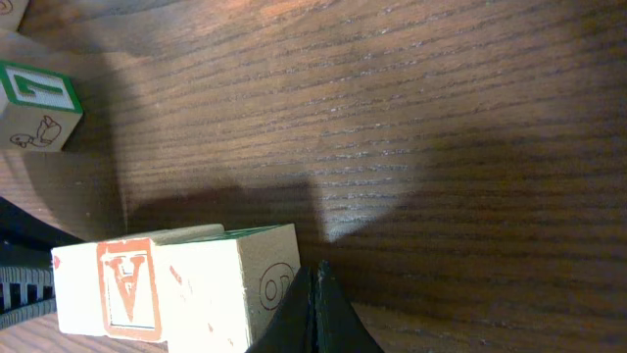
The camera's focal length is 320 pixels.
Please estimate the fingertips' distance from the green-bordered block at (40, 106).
5.9 inches
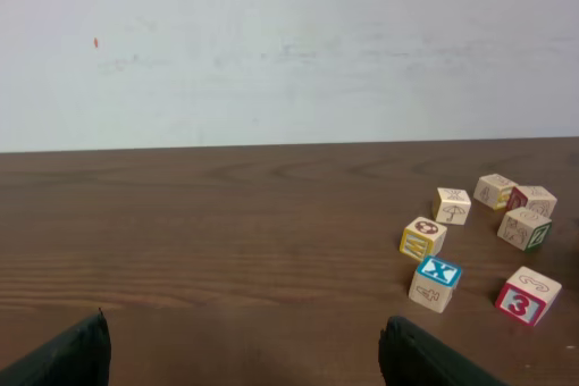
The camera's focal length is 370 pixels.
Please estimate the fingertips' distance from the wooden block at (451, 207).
14.8 inches
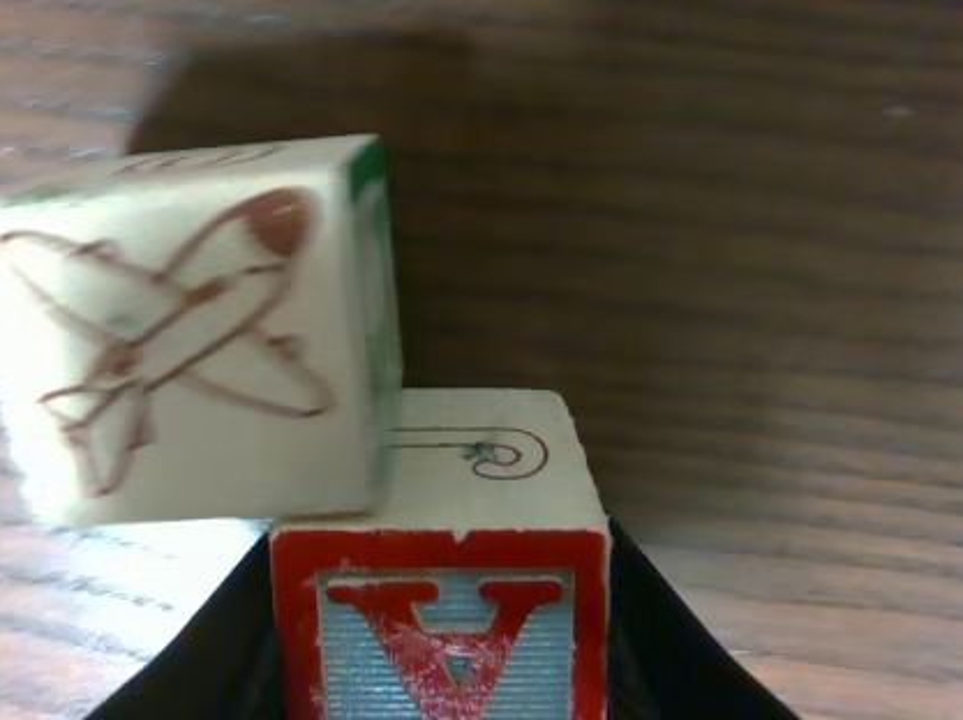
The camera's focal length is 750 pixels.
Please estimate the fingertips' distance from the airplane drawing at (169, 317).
2.1 inches
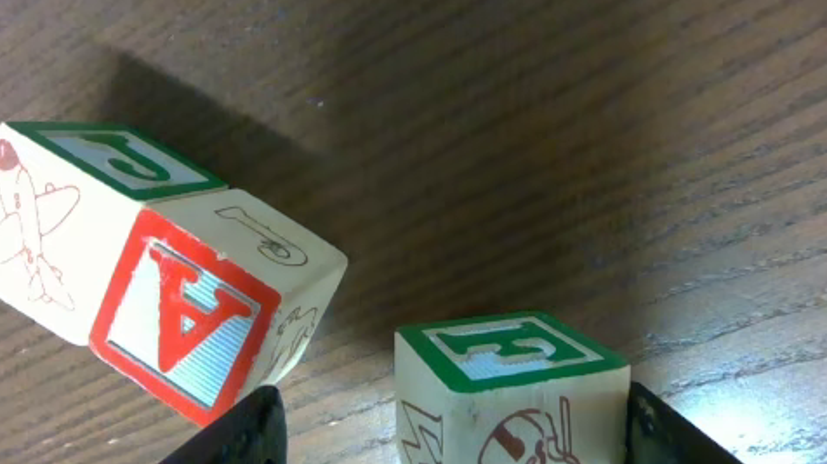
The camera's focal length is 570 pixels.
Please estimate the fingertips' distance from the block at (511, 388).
0.8 inches
